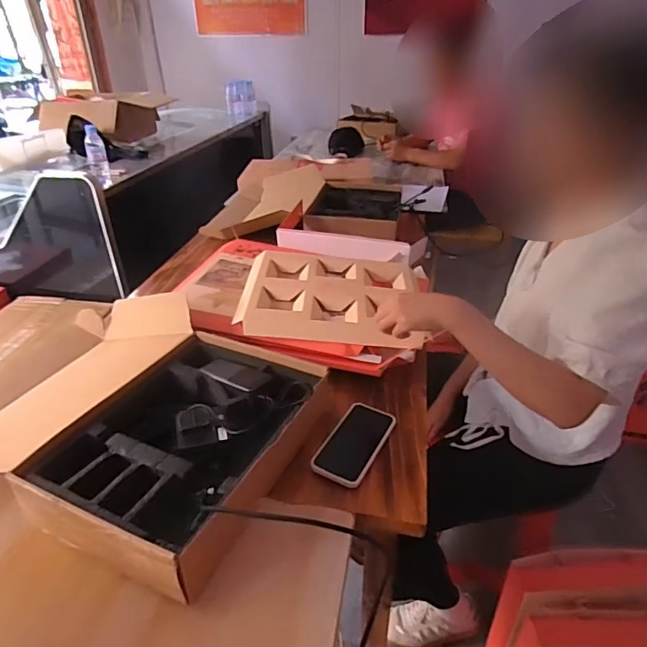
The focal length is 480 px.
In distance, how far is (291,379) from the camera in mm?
748

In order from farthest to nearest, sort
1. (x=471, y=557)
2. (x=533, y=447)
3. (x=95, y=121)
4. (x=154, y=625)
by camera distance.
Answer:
(x=95, y=121), (x=471, y=557), (x=533, y=447), (x=154, y=625)

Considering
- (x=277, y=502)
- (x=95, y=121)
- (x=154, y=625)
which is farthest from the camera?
(x=95, y=121)

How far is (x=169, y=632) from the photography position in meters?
0.499

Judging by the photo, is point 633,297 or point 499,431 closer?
point 633,297

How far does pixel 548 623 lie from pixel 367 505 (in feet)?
1.983

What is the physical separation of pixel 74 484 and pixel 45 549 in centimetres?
8.8

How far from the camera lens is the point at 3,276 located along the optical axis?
6.231 feet

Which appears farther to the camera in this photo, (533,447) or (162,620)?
(533,447)

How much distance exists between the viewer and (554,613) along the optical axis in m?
0.941

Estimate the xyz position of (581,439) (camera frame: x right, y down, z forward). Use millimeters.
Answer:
(474, 214, 881)

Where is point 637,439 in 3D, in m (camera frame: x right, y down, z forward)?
(1.094, 0.403, 1.672)

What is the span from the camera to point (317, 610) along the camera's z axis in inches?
19.98

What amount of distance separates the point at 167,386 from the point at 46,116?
1.904 m

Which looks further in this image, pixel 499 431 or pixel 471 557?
pixel 471 557

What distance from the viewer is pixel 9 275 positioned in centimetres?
189.9

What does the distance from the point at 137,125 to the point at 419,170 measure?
1.390 m

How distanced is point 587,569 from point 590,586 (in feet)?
0.103

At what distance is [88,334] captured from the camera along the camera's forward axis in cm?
98.7

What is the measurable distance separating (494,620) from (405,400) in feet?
2.234

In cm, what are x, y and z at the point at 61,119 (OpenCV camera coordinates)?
(-114.0, -88.6, 209.0)

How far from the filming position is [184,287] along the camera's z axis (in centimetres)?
102.0

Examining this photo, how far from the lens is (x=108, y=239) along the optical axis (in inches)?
63.97
